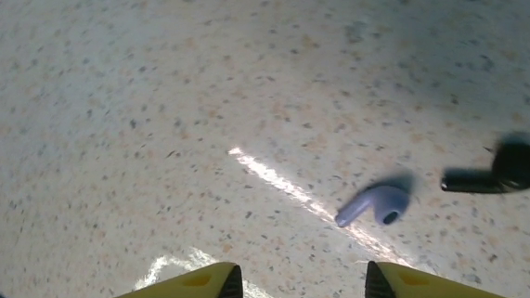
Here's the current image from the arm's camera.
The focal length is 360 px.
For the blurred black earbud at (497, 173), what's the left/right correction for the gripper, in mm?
66 millimetres to the right
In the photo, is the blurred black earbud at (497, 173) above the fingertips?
yes
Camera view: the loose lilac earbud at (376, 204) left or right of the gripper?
right
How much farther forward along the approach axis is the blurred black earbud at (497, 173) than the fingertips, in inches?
1.5 inches
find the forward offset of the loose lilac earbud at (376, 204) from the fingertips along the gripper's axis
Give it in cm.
4.6 centimetres
